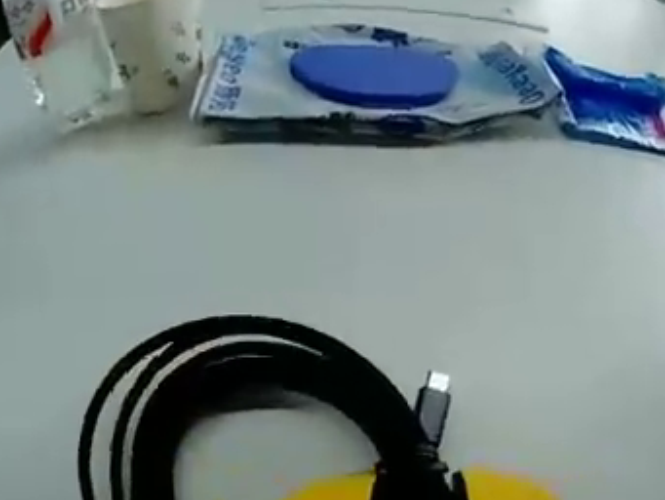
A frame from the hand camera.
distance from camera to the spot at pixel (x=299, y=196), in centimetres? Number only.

18.9

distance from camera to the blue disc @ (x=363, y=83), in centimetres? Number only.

22.7

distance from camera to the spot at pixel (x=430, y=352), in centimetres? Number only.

14.2

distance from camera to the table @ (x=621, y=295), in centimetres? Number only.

15.5

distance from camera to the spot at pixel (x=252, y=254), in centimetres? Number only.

16.9

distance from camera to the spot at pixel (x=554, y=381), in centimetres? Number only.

13.2

